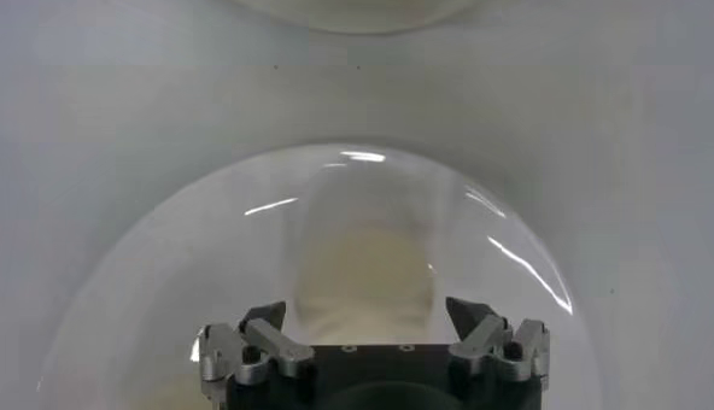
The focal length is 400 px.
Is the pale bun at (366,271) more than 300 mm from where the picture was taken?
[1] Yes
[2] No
2

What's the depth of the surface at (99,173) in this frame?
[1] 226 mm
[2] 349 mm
1

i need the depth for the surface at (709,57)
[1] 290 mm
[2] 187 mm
1

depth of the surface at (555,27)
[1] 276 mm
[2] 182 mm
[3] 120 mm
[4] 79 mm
1

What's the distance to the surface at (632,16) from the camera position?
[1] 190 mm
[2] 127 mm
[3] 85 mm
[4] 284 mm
4

